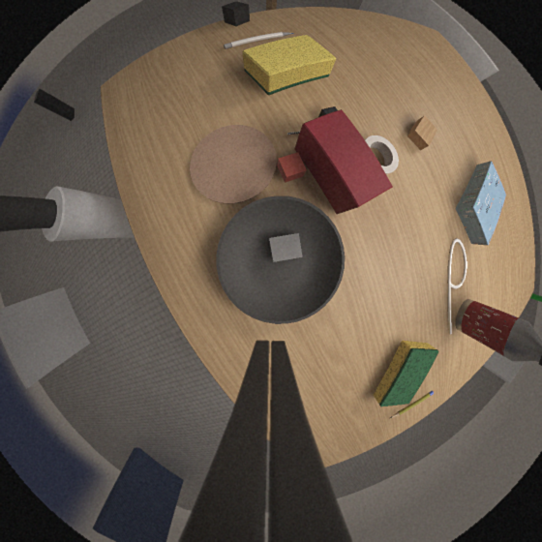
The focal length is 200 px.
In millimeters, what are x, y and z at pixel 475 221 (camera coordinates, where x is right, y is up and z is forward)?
(299, 73, 180)

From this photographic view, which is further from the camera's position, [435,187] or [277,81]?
[435,187]

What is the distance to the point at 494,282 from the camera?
0.755ft

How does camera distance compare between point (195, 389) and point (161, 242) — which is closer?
point (161, 242)

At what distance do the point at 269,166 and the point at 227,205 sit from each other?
0.061 m

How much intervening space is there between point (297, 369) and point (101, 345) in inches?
71.81

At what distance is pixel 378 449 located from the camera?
1.503m

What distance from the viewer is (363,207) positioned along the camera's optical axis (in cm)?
20.7

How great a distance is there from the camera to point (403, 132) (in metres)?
0.190

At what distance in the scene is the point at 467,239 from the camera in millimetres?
215

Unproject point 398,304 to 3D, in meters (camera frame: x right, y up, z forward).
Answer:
(0.167, -0.044, 0.227)

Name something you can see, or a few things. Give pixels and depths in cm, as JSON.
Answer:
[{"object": "coaster", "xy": [233, 164], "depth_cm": 19.3}, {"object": "sponge", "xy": [406, 374], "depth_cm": 21.2}, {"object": "block", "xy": [286, 247], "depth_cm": 19.6}, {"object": "bowl", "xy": [282, 280], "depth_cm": 21.4}, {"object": "cube", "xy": [291, 166], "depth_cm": 17.9}]

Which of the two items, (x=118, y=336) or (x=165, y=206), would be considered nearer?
(x=165, y=206)

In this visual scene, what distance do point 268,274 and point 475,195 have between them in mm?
329

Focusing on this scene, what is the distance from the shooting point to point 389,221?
210mm

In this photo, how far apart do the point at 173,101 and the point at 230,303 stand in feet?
0.907

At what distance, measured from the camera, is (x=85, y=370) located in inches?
49.17

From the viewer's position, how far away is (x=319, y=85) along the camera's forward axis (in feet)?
0.589
